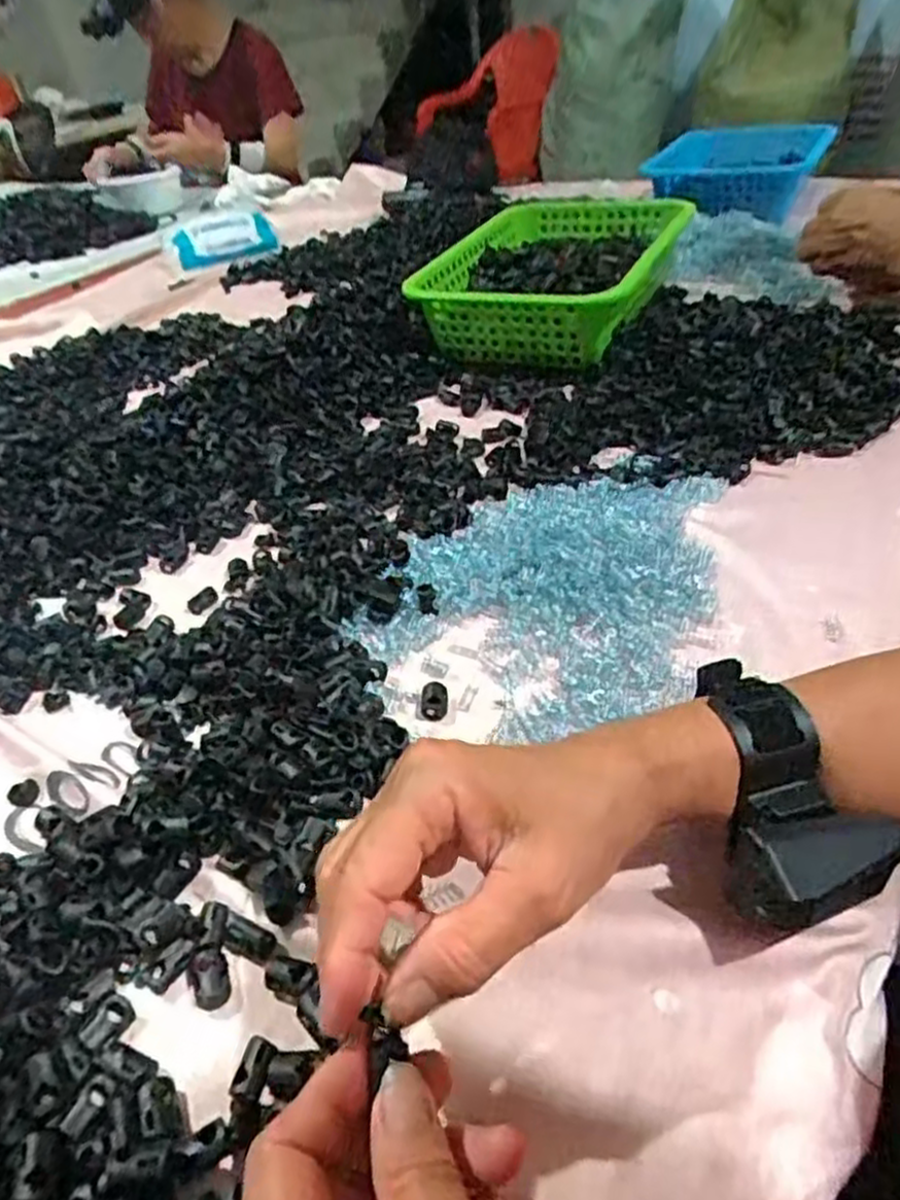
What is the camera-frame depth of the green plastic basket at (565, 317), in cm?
81.1
